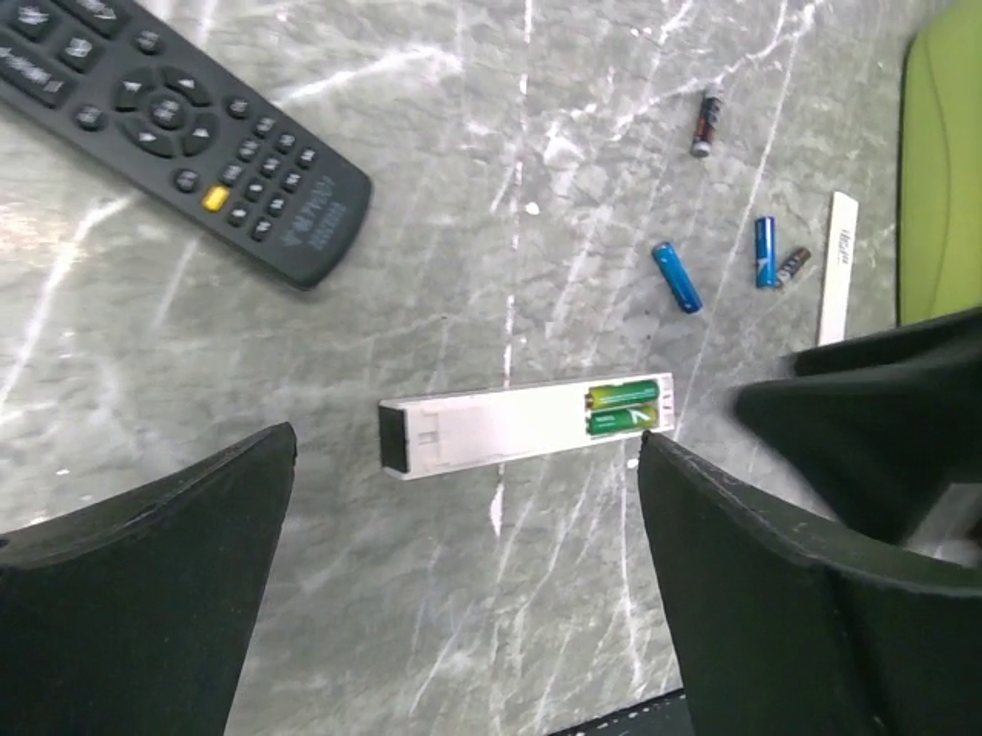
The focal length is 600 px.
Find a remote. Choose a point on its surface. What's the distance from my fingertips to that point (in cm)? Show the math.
Where the fingertips would meet: at (465, 443), depth ≈ 14.9 cm
Remote: at (100, 72), depth ≈ 16.9 cm
Forward = object depth - fingertip depth = 16.9 - 14.9 = 2.0 cm
Right of the fingertips ≈ -10.5 cm
Down from the fingertips ≈ -10.3 cm
Distance = √(forward² + right² + down²) = √(2.0² + (-10.5)² + (-10.3)²) = 14.8 cm
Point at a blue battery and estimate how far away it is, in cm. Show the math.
Position in the image: (663, 253)
Edge pixels: (659, 244), (693, 311)
Span in the image = √((693 - 659)² + (311 - 244)²) = 75 px
Actual span ≈ 4.3 cm
Depth = focal length · actual span / span in the image = 600 · 4.3 / 75 = 34.4 cm
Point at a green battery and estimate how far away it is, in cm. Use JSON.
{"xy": [642, 391], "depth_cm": 28.9}
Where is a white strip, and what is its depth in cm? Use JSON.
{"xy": [844, 218], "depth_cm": 43.2}
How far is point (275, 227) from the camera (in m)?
0.194
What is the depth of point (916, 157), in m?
0.461
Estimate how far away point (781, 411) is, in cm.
21.0
